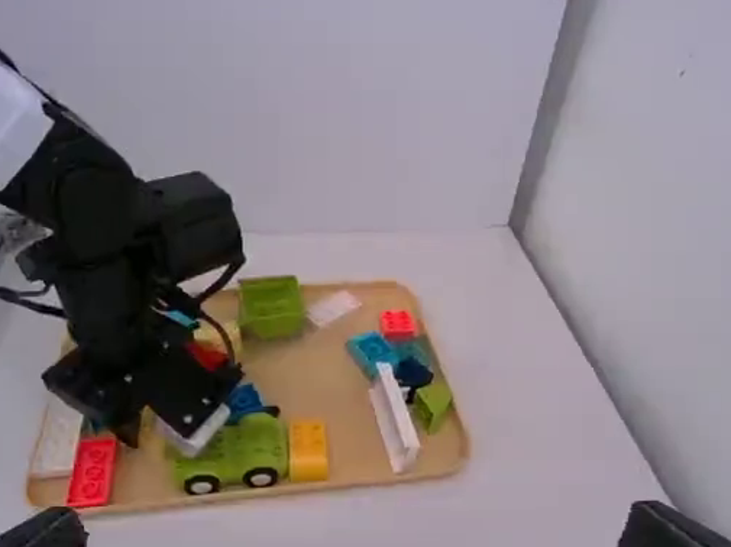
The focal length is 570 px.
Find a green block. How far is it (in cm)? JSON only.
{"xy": [271, 313], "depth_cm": 59.1}
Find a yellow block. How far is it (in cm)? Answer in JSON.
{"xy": [307, 433], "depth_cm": 50.0}
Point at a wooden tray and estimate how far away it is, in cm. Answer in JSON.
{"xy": [307, 375], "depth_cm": 57.7}
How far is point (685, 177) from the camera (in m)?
0.502
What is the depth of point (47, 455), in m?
0.476
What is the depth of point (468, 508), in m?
0.483
